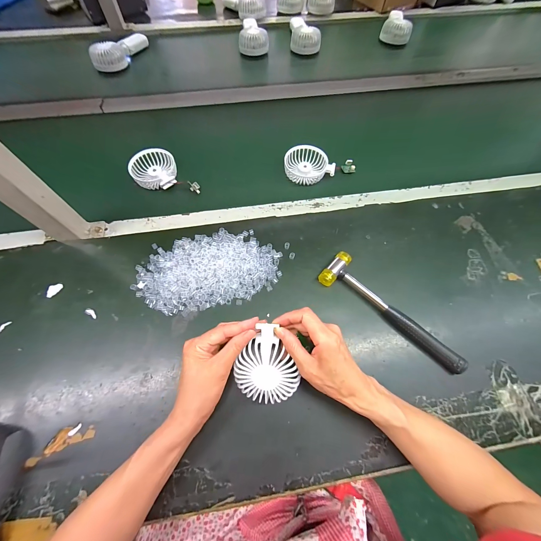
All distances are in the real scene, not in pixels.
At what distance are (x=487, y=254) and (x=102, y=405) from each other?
0.654 meters

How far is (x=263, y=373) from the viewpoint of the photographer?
0.301 meters

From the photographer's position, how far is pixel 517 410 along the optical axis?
34.4cm

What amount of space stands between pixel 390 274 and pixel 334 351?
0.695ft

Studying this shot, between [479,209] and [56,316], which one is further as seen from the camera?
[479,209]

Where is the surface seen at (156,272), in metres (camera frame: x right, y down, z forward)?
(-0.185, 0.003, 0.400)

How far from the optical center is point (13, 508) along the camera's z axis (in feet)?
0.947

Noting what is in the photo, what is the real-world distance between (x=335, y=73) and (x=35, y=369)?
116.7 cm

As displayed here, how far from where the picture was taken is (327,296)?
1.316ft

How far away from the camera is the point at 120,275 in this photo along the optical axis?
401 mm

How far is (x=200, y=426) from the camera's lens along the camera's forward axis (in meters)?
0.282

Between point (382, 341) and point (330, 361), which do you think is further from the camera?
point (382, 341)

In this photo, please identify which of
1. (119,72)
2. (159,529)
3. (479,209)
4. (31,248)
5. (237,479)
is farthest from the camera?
(119,72)

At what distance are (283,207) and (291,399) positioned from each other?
0.332 metres

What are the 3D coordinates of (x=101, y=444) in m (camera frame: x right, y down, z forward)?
(-0.216, 0.221, 0.315)

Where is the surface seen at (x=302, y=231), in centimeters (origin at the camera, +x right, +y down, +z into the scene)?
(5.8, -7.1, 44.6)

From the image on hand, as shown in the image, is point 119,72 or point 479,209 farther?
point 119,72

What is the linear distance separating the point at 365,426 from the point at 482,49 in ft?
4.740

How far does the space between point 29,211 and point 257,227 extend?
340mm

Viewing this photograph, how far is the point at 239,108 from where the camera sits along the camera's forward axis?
2.469 ft

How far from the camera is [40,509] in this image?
0.289m

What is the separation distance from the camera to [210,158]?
0.806 metres

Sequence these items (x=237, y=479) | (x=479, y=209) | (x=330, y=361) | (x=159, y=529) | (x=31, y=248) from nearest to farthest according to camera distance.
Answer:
(x=330, y=361)
(x=237, y=479)
(x=159, y=529)
(x=31, y=248)
(x=479, y=209)
